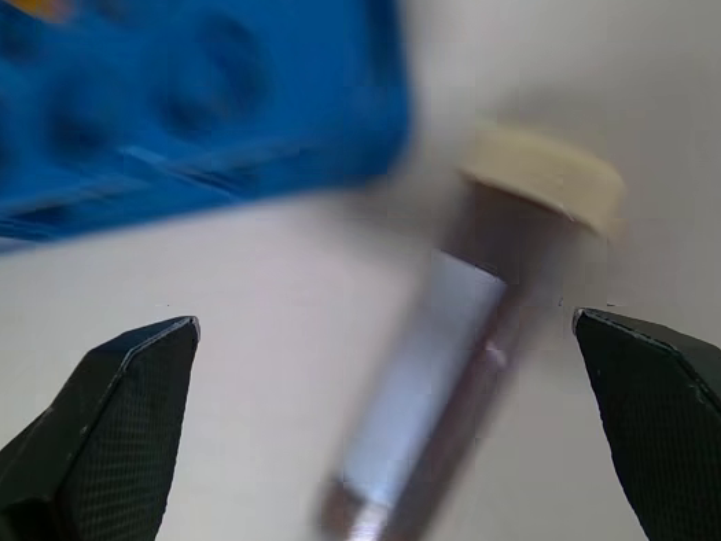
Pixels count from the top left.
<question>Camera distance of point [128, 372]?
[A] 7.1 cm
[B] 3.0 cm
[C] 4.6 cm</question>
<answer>[A]</answer>
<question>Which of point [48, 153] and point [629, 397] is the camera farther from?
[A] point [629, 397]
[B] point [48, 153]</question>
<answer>[B]</answer>
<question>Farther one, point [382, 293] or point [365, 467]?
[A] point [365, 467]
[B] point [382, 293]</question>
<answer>[B]</answer>
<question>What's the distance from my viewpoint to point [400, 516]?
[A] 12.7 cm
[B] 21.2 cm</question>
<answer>[A]</answer>
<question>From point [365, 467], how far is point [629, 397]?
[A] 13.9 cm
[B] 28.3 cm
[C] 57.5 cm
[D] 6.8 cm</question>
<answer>[D]</answer>
